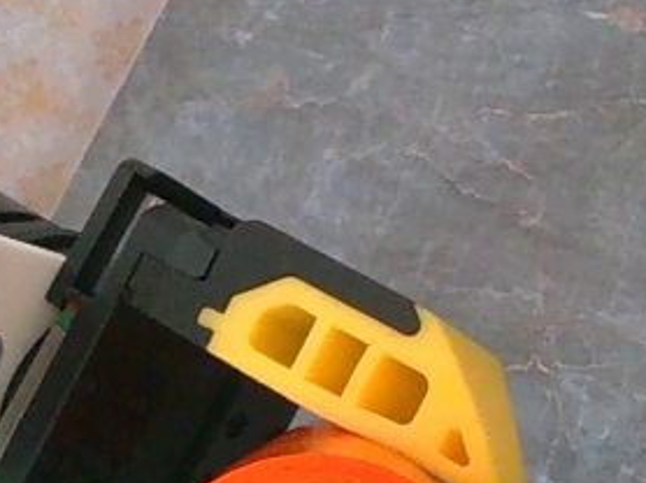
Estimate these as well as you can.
Give me the depth of the spot at pixel x=512, y=244. Answer in centimetres. Round it.

43

Give me the depth of the spot at pixel x=382, y=33. Answer in centimetres. Round it.

53

Give me the depth of the spot at pixel x=463, y=159. Answer in centimetres. Round it.

46

Give me the depth of the spot at pixel x=10, y=316. Answer in centimetres. Round it.

18

Give me the depth of the spot at pixel x=623, y=214. Answer in centimetres. Round it.

39

Give me the depth of the spot at pixel x=128, y=179. Answer in centimetres. Round it.

19

Camera distance of the spot at pixel x=465, y=142, in centimetres? Round it.

47

Distance between the spot at pixel x=10, y=316 and the spot at pixel x=382, y=33 please
Answer in centimetres. Round it.

39

